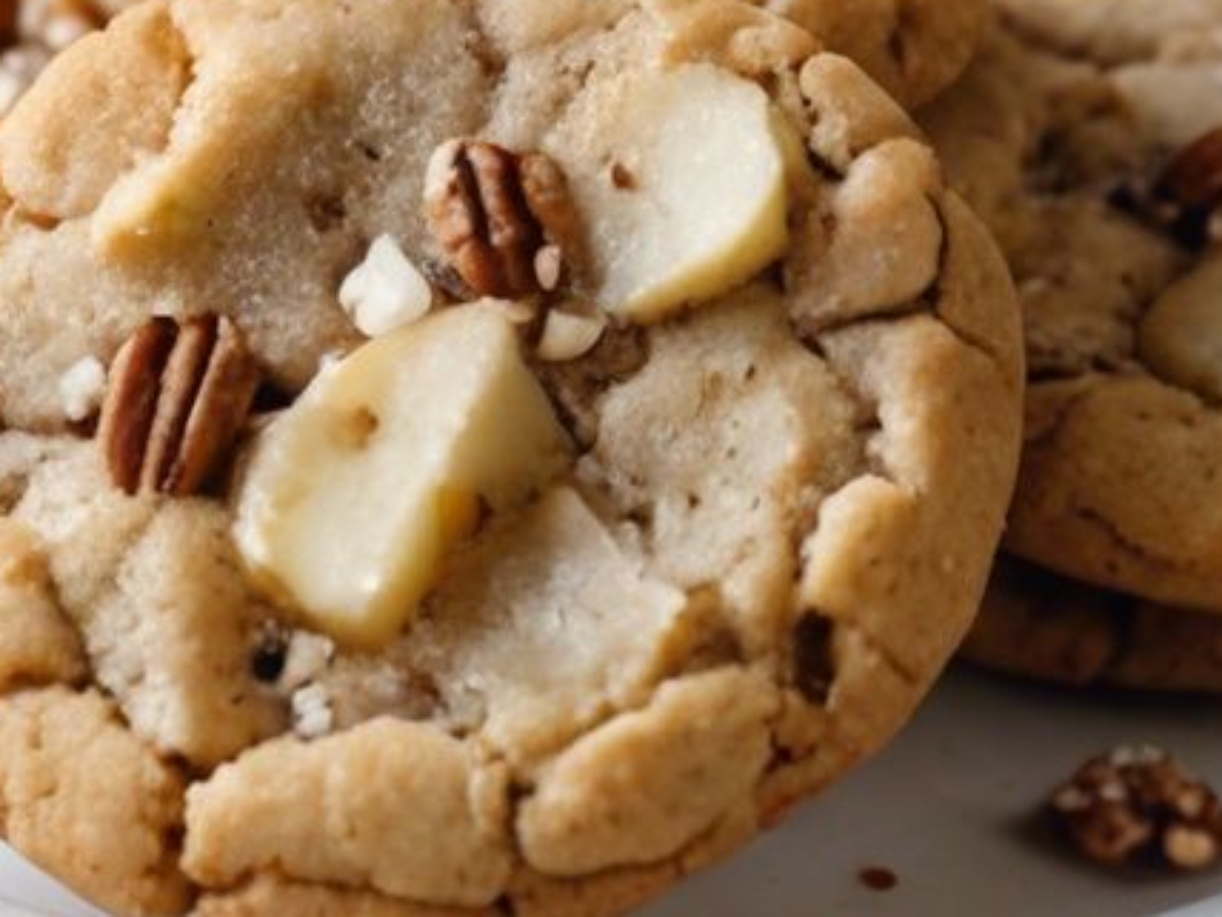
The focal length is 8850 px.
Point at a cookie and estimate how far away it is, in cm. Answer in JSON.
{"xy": [418, 449], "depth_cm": 56.1}
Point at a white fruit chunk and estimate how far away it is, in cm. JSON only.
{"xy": [389, 472], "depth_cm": 56.1}
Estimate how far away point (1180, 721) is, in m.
0.589
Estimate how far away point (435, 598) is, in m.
0.562
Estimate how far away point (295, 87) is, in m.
0.576
